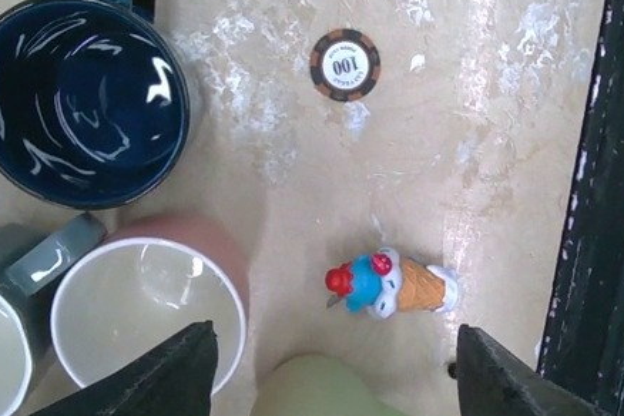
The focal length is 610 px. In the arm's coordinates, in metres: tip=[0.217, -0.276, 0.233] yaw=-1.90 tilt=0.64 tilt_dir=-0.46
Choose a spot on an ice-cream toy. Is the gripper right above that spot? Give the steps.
Ice-cream toy: pixel (382, 282)
Spot straight below the gripper: (315, 202)
Error right in the image ≈ 0.036 m
Error up in the image ≈ -0.040 m
Image right, in the arm's axes = (cos(yaw), sin(yaw)) = (cos(-1.90), sin(-1.90)) = (-0.323, -0.946)
Image up, in the arm's axes = (-sin(yaw), cos(yaw)) = (0.946, -0.323)
Move = error right × image right + error up × image up = 0.036 × (-0.323, -0.946) + (-0.040) × (0.946, -0.323) = (-0.049, -0.021) m
New position = tip + move = (0.217, -0.276) + (-0.049, -0.021) = (0.168, -0.297) m
Distance to move = √((-0.049)² + (-0.021)²) = 0.053 m
Lined up (within 0.02 m)? 0.053 ≥ 0.02, so no
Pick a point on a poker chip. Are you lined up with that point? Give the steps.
Poker chip: pixel (344, 60)
Spot straight below the gripper: (315, 202)
Error right in the image ≈ 0.017 m
Error up in the image ≈ 0.081 m
Image right, in the arm's axes = (cos(yaw), sin(yaw)) = (cos(-1.90), sin(-1.90)) = (-0.323, -0.946)
Image up, in the arm's axes = (-sin(yaw), cos(yaw)) = (0.946, -0.323)
Move = error right × image right + error up × image up = 0.017 × (-0.323, -0.946) + 0.081 × (0.946, -0.323) = (0.071, -0.042) m
New position = tip + move = (0.217, -0.276) + (0.071, -0.042) = (0.288, -0.318) m
Distance to move = √(0.071² + (-0.042)²) = 0.082 m
Lined up (within 0.02 m)? 0.082 ≥ 0.02, so no
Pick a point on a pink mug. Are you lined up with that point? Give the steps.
Pink mug: pixel (160, 281)
Spot straight below the gripper: (315, 202)
Error right in the image ≈ -0.092 m
Error up in the image ≈ -0.045 m
Image right, in the arm's axes = (cos(yaw), sin(yaw)) = (cos(-1.90), sin(-1.90)) = (-0.323, -0.946)
Image up, in the arm's axes = (-sin(yaw), cos(yaw)) = (0.946, -0.323)
Move = error right × image right + error up × image up = -0.092 × (-0.323, -0.946) + (-0.045) × (0.946, -0.323) = (-0.013, 0.102) m
New position = tip + move = (0.217, -0.276) + (-0.013, 0.102) = (0.204, -0.174) m
Distance to move = √((-0.013)² + 0.102²) = 0.103 m
Lined up (within 0.02 m)? 0.103 ≥ 0.02, so no
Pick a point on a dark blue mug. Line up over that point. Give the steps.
Dark blue mug: pixel (80, 89)
Spot straight below the gripper: (315, 202)
Error right in the image ≈ -0.123 m
Error up in the image ≈ 0.065 m
Image right, in the arm's axes = (cos(yaw), sin(yaw)) = (cos(-1.90), sin(-1.90)) = (-0.323, -0.946)
Image up, in the arm's axes = (-sin(yaw), cos(yaw)) = (0.946, -0.323)
Move = error right × image right + error up × image up = -0.123 × (-0.323, -0.946) + 0.065 × (0.946, -0.323) = (0.101, 0.095) m
New position = tip + move = (0.217, -0.276) + (0.101, 0.095) = (0.318, -0.181) m
Distance to move = √(0.101² + 0.095²) = 0.139 m
Lined up already (within 0.02 m)? 0.139 ≥ 0.02, so no
